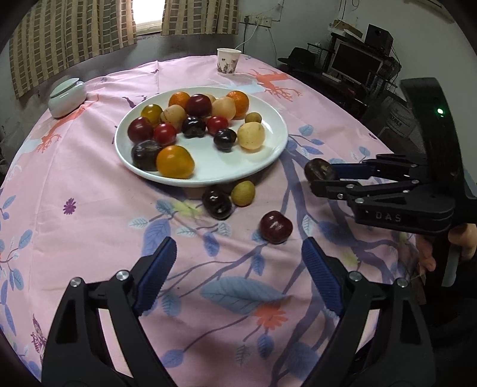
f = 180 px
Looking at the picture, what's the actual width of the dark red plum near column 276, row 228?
I'd put it at 3.2cm.

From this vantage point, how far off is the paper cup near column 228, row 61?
The depth is 43.0cm.

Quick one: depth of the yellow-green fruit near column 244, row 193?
Roughly 18.9cm.

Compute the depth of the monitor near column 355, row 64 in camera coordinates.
Estimated at 96.7cm.

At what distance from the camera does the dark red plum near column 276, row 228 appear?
16.5cm, roughly.

